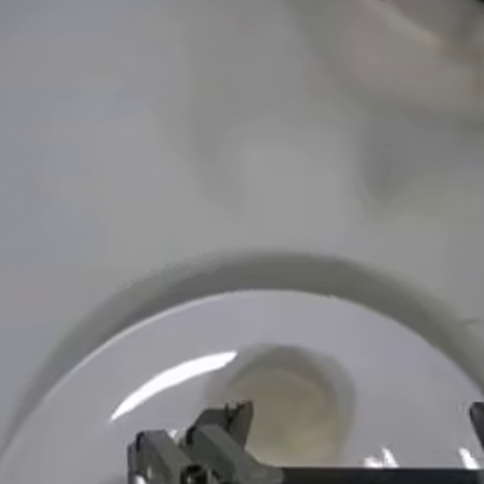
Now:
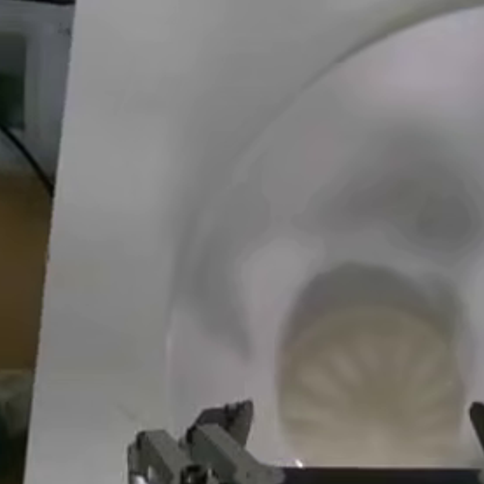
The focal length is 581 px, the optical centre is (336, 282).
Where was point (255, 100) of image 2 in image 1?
[64, 343]
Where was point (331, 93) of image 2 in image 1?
[111, 353]
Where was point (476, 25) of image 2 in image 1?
[220, 304]
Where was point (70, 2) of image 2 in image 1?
out of view
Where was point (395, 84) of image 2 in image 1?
[162, 344]
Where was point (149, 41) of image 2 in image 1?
out of view
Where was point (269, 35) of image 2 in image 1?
[77, 294]
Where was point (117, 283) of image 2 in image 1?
out of view
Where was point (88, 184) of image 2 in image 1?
out of view
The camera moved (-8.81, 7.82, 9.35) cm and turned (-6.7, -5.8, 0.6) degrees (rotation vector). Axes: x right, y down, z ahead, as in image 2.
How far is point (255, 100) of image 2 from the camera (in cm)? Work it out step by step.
Same point in image 1: (64, 343)
Lens distortion: small
Corrected for the turn = (64, 343) rotated by (6.7, 5.8, -0.6) degrees = (134, 276)
Parallax in y = 276 − 100 = 176 px
Pixels from centre = 276 − 282 = -6 px
Depth = (focal length × move down − pixels from centre × move ahead) ÷ parallax = (581 × 7.82 − (-6) × 9.35) ÷ 176 = (4543.42 − (-56.1)) ÷ 176 = 4599.52 ÷ 176 = 26.1 cm
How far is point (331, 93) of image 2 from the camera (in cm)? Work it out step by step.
Same point in image 1: (111, 353)
Lens distortion: small
Corrected for the turn = (111, 353) rotated by (6.7, 5.8, -0.6) degrees = (178, 285)
Parallax in y = 285 − 93 = 192 px
Pixels from centre = 285 − 282 = 3 px
Depth = (focal length × move down − pixels from centre × move ahead) ÷ parallax = (581 × 7.82 − 3 × 9.35) ÷ 192 = (4543.42 − 28.05) ÷ 192 = 4515.37 ÷ 192 = 23.5 cm
